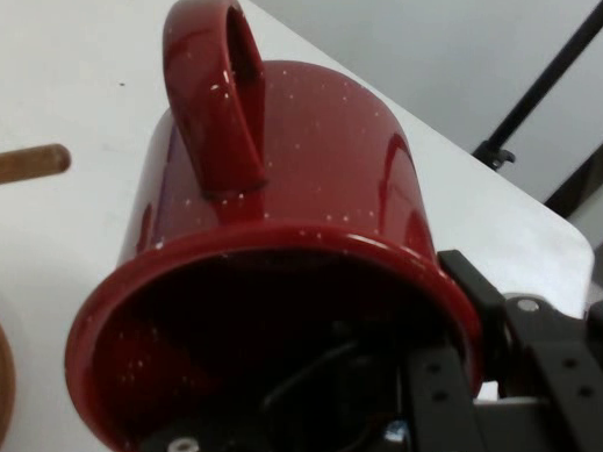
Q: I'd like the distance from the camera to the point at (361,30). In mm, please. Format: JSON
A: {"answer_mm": 1025}
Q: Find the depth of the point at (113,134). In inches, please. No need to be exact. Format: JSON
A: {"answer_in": 18}
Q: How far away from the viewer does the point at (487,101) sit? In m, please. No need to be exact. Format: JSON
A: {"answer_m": 1.01}
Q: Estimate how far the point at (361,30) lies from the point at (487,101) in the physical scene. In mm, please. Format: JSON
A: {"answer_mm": 210}
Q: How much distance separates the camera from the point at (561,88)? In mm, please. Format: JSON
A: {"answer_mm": 924}
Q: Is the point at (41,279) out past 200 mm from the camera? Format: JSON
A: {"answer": true}
